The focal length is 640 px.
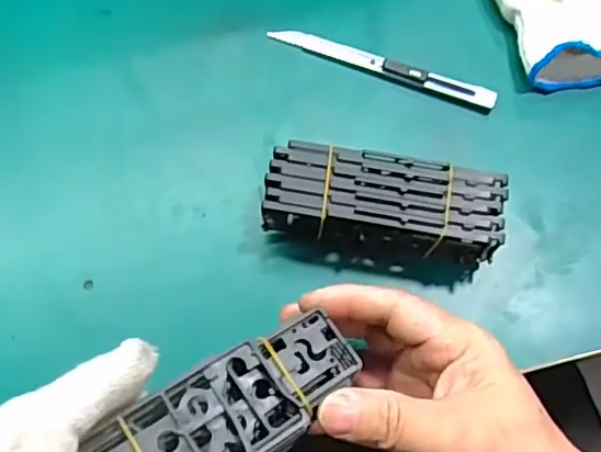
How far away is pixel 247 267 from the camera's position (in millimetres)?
368

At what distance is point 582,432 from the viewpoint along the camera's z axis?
554mm

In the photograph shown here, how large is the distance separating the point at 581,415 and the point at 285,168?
0.384 meters

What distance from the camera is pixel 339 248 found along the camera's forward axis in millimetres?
376

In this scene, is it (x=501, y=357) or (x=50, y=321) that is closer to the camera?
(x=501, y=357)

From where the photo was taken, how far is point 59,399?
24.4 cm

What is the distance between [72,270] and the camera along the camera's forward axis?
14.54 inches

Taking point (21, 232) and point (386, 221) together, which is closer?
point (386, 221)

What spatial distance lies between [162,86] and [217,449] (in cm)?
24.3

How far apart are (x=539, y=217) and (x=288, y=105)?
169mm

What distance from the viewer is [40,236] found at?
0.379 metres

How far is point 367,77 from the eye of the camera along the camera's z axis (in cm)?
41.3

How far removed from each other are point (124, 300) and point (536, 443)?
22.4cm

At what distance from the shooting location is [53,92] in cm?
41.8

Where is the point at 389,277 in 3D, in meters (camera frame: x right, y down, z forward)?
(0.052, 0.029, 0.370)

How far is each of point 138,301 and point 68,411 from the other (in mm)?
120

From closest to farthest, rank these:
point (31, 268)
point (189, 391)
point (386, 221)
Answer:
point (189, 391)
point (386, 221)
point (31, 268)

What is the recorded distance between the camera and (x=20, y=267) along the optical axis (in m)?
0.371

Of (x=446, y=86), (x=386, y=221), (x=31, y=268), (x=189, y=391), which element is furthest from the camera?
(x=446, y=86)

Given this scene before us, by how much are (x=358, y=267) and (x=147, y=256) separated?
123mm

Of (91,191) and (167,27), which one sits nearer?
(91,191)

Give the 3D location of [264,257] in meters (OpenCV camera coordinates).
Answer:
(-0.021, 0.018, 0.372)

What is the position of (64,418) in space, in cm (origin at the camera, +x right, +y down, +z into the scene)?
(-8.8, 7.2, 23.9)
